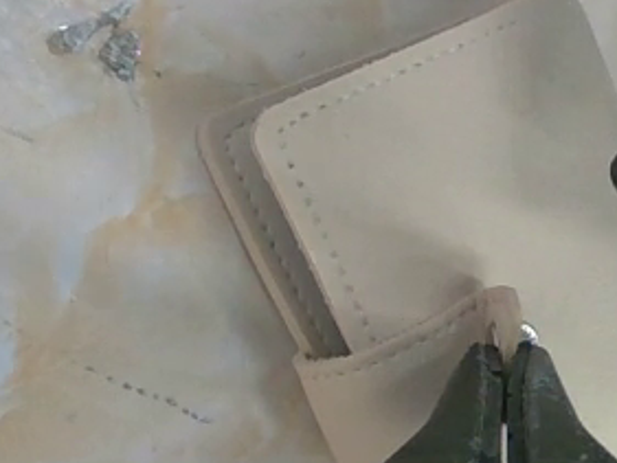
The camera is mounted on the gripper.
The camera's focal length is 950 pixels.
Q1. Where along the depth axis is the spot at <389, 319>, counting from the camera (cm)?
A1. About 15.1 cm from the camera.

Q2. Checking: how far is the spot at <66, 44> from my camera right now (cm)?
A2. I'd estimate 15.6 cm.

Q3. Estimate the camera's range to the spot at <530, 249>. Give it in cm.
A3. The camera is 16.2 cm from the spot at <530, 249>.

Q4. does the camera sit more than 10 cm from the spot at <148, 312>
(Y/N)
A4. Y

